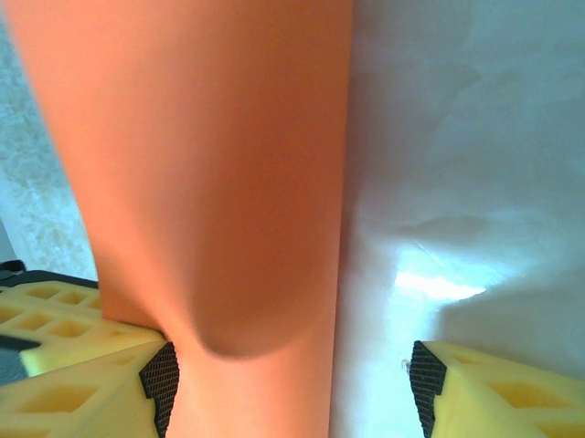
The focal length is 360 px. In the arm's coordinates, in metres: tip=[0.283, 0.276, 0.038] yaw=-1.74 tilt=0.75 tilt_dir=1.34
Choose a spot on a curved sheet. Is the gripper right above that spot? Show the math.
Curved sheet: pixel (201, 164)
Where the gripper would land: (355, 308)
Gap right in the image ≈ -0.027 m
Gap up in the image ≈ 0.047 m
Image right, in the arm's axes = (cos(yaw), sin(yaw)) = (cos(-1.74), sin(-1.74)) = (-0.168, -0.986)
Image up, in the arm's axes = (-sin(yaw), cos(yaw)) = (0.986, -0.168)
Move = gap right × image right + gap up × image up = -0.027 × (-0.168, -0.986) + 0.047 × (0.986, -0.168) = (0.051, 0.019) m
Target = tip + move = (0.283, 0.276) + (0.051, 0.019) = (0.334, 0.295) m
Length of the move = √(0.051² + 0.019²) = 0.054 m
Lined up (within 0.02 m)? 0.054 ≥ 0.02, so no
